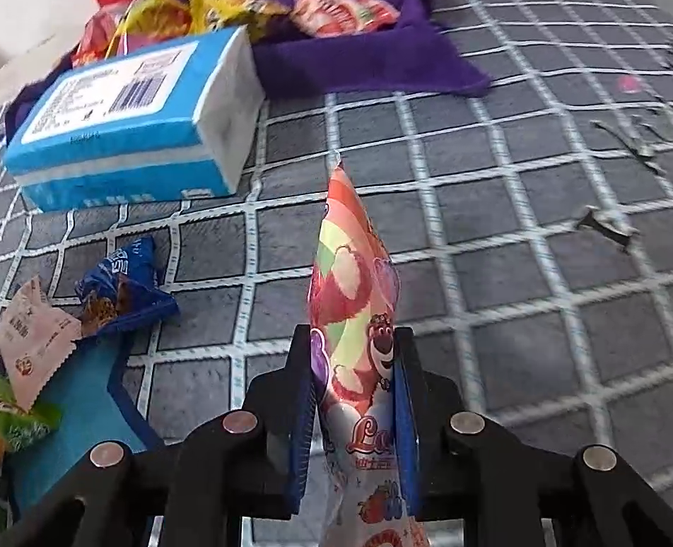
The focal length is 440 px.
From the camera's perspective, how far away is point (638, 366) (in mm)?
133

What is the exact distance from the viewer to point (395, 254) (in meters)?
0.187

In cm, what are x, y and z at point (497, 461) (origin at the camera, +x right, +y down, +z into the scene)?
(2.8, 3.4, 6.9)

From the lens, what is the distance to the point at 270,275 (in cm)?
19.4

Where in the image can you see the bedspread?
(593, 243)

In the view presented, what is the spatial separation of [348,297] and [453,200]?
0.111m

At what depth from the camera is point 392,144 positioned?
0.732 feet

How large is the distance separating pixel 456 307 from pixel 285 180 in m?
0.111

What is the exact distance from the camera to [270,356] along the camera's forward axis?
0.547 feet

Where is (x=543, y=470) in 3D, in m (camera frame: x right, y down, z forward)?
(0.038, 0.038, 0.069)

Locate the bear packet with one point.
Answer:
(356, 349)

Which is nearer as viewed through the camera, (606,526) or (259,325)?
(606,526)

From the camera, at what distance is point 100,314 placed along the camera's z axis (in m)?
0.180

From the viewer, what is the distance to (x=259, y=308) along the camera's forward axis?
0.602 feet

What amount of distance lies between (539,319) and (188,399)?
140 millimetres

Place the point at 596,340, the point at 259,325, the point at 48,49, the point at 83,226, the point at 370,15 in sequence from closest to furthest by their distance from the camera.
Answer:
the point at 596,340
the point at 259,325
the point at 83,226
the point at 370,15
the point at 48,49

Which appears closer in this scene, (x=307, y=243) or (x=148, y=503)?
(x=148, y=503)

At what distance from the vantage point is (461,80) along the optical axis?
234mm

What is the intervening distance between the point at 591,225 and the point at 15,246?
1.131 feet
